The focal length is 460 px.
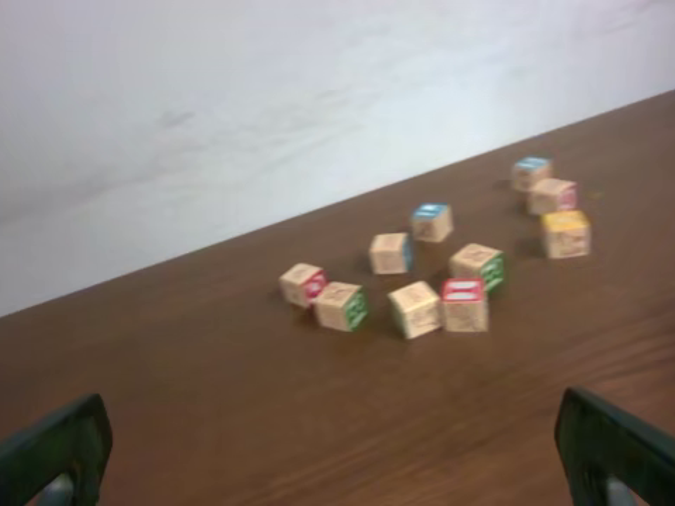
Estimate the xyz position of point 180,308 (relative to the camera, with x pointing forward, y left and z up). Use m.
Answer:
(0.501, 0.172, -0.061)

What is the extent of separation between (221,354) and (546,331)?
0.273 meters

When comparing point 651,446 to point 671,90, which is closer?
point 651,446

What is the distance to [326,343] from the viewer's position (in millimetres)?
390

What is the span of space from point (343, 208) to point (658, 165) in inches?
14.63

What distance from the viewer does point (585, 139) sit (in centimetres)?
61.6

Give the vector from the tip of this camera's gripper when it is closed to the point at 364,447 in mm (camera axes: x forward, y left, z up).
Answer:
(198, -19, -92)

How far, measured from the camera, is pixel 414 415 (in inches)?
11.99

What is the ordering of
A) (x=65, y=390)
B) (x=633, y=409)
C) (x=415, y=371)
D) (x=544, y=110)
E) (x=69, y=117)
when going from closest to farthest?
(x=633, y=409) → (x=415, y=371) → (x=65, y=390) → (x=69, y=117) → (x=544, y=110)

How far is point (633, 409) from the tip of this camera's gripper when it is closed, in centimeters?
25.5

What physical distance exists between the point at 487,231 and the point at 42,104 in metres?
0.512

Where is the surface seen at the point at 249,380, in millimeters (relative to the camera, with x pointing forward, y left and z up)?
(375, 72, -105)

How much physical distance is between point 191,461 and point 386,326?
0.181m

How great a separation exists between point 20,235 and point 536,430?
1.979ft

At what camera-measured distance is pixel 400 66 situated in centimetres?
58.4

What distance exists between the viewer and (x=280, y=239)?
23.20 inches

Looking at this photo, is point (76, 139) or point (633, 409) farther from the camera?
point (76, 139)

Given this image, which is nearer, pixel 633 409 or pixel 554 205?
pixel 633 409

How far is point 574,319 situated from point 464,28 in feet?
1.358

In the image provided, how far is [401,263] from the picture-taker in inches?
17.42

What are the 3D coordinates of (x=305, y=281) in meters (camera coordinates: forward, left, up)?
(0.427, 0.030, -0.027)

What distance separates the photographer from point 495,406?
0.965ft

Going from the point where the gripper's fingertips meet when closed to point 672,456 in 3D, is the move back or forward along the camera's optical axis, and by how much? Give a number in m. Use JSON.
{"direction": "back", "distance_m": 0.030}

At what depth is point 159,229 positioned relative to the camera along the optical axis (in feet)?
1.967

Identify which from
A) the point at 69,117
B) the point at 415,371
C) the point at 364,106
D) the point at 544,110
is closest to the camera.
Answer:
the point at 415,371

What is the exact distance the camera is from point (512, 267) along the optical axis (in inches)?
16.36

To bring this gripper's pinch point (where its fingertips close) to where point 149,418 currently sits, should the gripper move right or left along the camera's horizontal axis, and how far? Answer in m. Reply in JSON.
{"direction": "left", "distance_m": 0.150}
